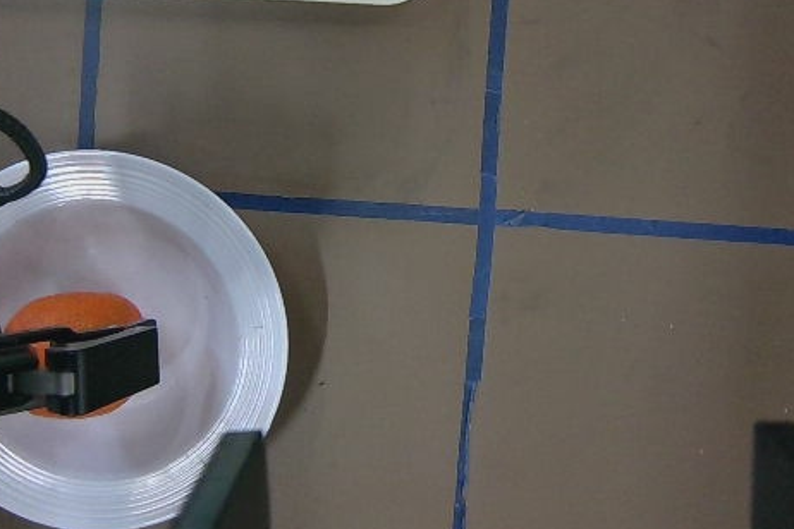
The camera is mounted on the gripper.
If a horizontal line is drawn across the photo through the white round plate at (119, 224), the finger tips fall below it.
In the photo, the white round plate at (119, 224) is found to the left of the gripper.
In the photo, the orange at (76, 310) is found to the left of the gripper.
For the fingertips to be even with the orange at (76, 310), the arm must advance 27.1cm.
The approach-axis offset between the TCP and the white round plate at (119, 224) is 31.0cm.
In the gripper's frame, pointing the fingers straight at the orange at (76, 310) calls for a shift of 21.5cm to the left and 5.1cm down.
